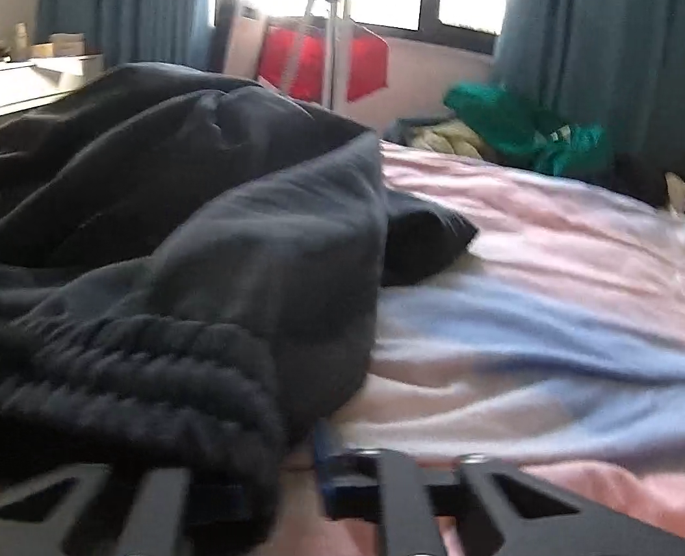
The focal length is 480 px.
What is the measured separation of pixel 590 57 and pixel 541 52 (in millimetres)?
189

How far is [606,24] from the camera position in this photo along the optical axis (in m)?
1.369

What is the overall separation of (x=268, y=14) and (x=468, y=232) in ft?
3.702

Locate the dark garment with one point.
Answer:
[117, 225]

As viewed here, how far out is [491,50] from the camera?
1.638 meters

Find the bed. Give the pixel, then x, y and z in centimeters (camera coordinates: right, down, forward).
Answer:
[598, 303], at (21.3, 1.6, 36.3)

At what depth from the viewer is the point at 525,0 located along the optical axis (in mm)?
1400

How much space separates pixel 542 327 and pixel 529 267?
0.119 m

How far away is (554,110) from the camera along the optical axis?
153.8 cm

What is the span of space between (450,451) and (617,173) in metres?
1.346

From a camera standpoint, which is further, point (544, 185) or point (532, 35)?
point (532, 35)

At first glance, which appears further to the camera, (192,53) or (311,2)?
(192,53)

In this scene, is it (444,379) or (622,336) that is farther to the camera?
(622,336)

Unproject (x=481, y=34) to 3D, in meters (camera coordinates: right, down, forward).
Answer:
(0.550, -0.926, 1.634)

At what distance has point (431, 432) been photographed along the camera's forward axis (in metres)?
0.202

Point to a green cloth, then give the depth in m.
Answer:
[527, 127], 1.460 m

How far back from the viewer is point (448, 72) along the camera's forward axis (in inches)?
65.42

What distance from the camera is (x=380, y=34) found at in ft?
5.588

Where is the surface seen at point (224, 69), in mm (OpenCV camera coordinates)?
(-257, -483, 1021)

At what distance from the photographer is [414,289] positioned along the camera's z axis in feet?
1.078

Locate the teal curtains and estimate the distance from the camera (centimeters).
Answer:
(631, 10), 132.2 centimeters
